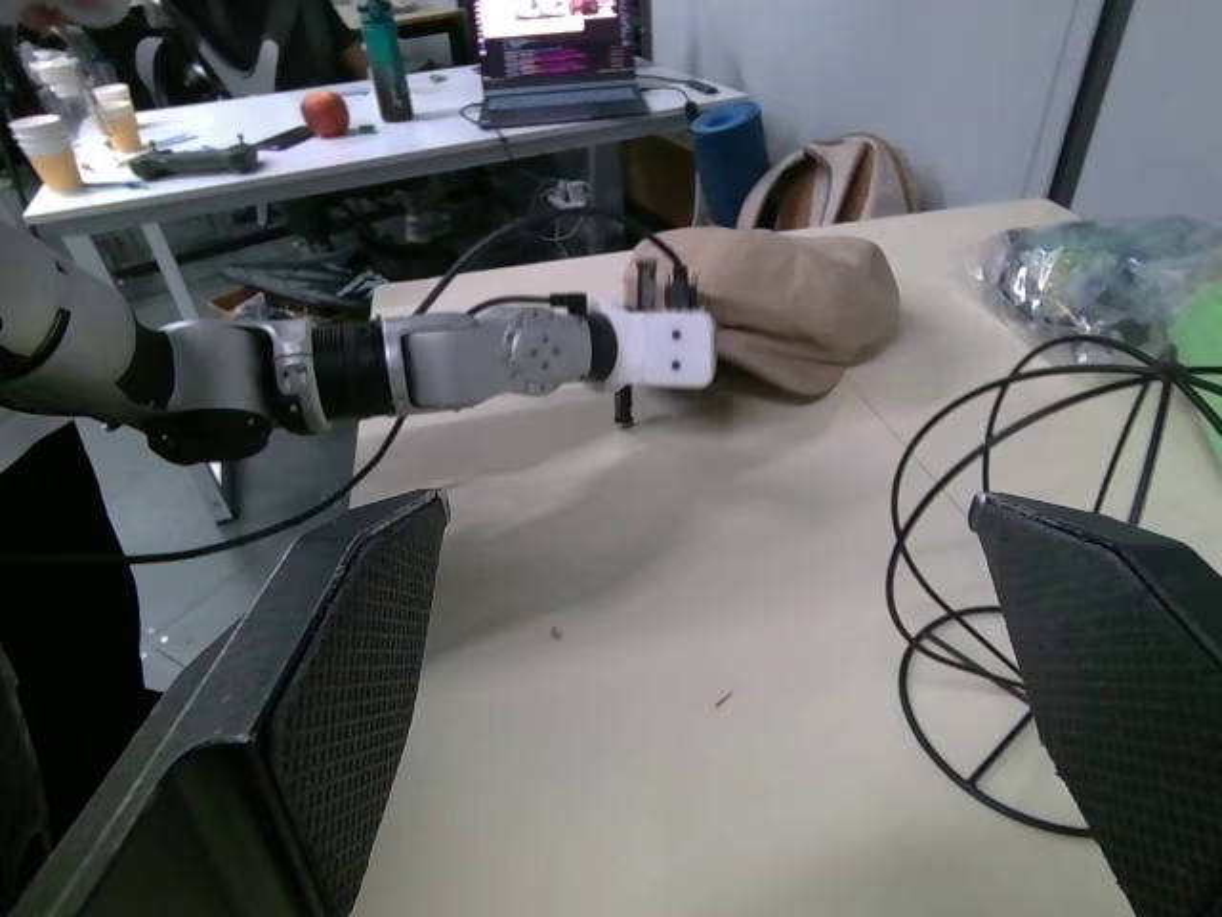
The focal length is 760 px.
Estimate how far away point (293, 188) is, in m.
1.119
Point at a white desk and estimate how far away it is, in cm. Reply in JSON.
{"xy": [346, 144], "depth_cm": 120.7}
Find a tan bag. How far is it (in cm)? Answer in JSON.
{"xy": [831, 182], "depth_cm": 111.8}
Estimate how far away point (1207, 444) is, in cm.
50.5
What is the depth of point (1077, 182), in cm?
106.0
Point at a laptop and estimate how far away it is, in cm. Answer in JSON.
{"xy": [556, 58], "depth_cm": 128.1}
